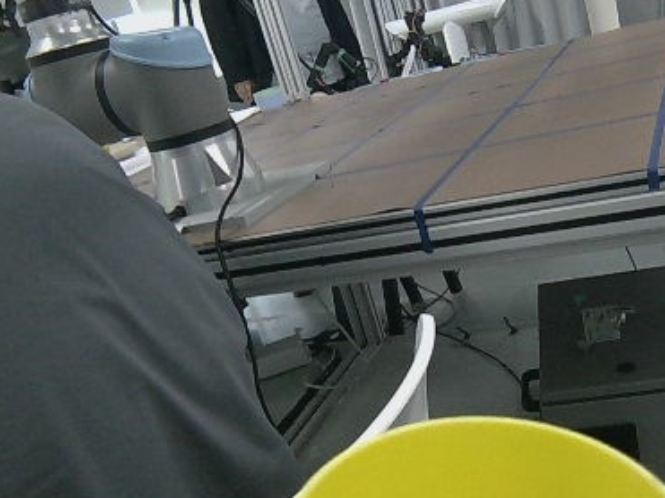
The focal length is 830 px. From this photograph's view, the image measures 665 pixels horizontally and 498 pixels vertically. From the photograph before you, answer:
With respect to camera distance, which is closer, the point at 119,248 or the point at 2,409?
the point at 2,409

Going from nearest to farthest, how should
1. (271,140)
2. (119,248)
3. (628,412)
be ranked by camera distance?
(119,248) → (628,412) → (271,140)

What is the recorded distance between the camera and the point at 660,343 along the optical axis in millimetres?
1419

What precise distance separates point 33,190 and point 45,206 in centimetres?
1.5

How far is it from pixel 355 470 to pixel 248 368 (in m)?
0.64

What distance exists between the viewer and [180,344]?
2.341 ft

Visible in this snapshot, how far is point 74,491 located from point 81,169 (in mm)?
262

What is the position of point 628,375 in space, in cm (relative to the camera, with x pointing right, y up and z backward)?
(49.7, -21.3, -135.1)

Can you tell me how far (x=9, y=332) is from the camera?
60.9cm

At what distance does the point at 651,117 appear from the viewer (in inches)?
38.96

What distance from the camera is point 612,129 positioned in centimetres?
98.7

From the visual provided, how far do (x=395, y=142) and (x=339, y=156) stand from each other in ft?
0.29

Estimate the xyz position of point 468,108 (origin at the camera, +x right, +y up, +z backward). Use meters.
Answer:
(0.235, 0.242, -1.428)

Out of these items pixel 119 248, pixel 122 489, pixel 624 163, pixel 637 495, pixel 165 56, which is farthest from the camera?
pixel 165 56

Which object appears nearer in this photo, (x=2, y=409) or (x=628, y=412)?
(x=2, y=409)

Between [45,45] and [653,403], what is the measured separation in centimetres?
105.8

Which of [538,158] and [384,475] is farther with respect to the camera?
[538,158]

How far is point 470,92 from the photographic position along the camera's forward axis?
1608mm

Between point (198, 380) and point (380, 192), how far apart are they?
15.22 inches

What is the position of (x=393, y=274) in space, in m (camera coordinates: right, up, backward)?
(0.069, -0.029, -0.933)

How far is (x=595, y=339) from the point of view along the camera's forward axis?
1.50 meters

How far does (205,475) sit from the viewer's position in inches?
27.87

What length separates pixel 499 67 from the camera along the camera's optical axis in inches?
73.03
